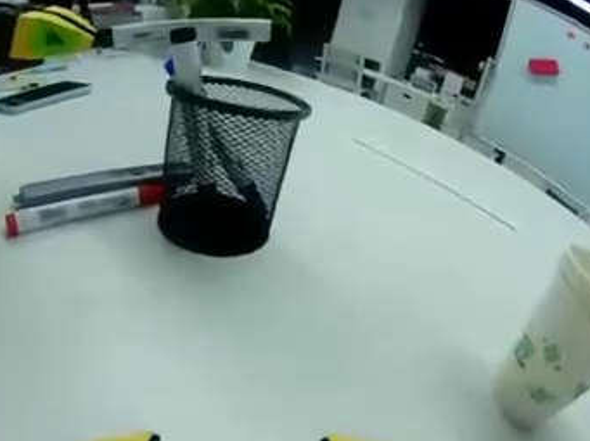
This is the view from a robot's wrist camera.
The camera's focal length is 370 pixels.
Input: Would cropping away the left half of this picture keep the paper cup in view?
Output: yes
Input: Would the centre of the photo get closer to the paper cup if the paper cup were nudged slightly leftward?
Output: yes
